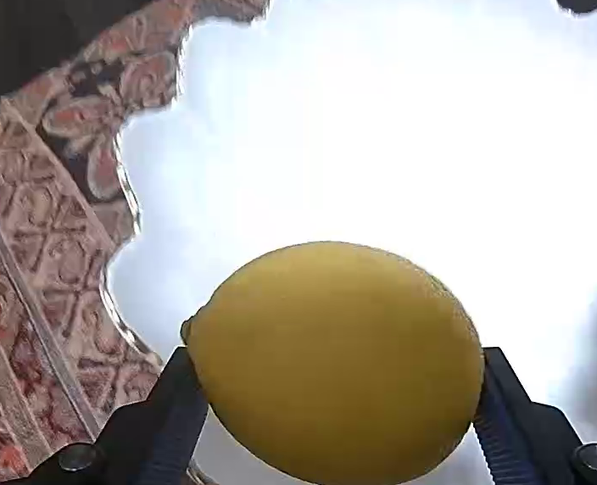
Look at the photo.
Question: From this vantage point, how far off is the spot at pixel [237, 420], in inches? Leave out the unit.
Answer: 3.6

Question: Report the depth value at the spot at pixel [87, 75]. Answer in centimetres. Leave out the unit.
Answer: 29.7

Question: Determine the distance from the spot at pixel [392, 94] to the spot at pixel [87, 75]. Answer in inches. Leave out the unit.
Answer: 7.4

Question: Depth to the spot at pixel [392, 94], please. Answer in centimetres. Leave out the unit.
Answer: 25.6

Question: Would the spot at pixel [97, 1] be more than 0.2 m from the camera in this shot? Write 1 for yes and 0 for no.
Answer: 1

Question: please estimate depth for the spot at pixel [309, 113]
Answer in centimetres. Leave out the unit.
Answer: 24.6

